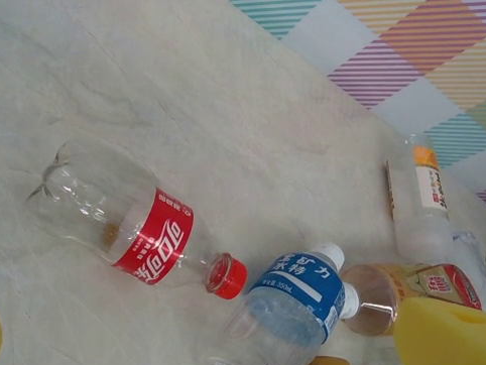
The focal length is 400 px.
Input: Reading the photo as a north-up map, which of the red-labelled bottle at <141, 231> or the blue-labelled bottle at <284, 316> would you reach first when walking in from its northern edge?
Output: the red-labelled bottle
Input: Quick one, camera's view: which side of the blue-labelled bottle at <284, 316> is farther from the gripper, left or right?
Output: right
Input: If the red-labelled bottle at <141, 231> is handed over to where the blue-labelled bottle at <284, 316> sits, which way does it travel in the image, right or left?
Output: right
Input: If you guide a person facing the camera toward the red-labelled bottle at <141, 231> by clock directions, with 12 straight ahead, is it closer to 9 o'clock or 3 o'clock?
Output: 3 o'clock
